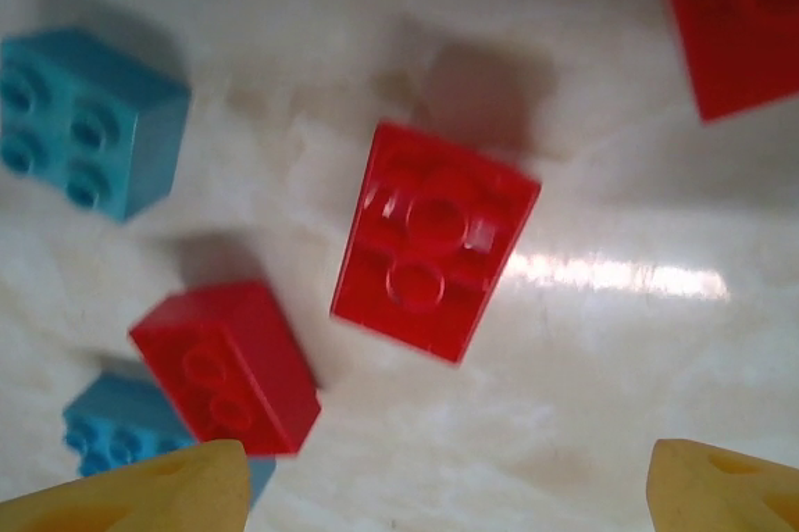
Suppose the frame gets spun around a half turn. Would the red two-stud block at <435, 240> then be to the left or right of the blue square block at <86, 122>?
Left

Loading items starting from the right side of the image, is the blue square block at <86, 122> loaded after or before the red two-stud block at <435, 240>?
After

